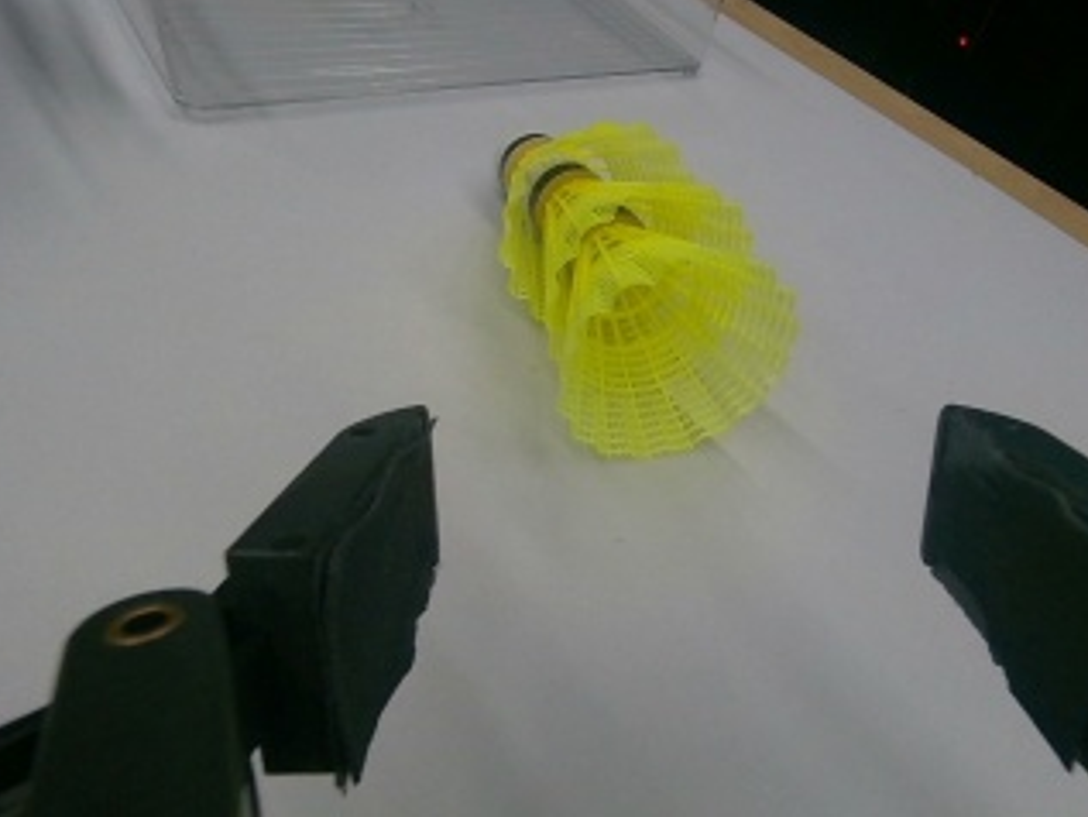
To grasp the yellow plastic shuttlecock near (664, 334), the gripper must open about 64 millimeters.
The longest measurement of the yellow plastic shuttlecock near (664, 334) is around 95 millimeters.
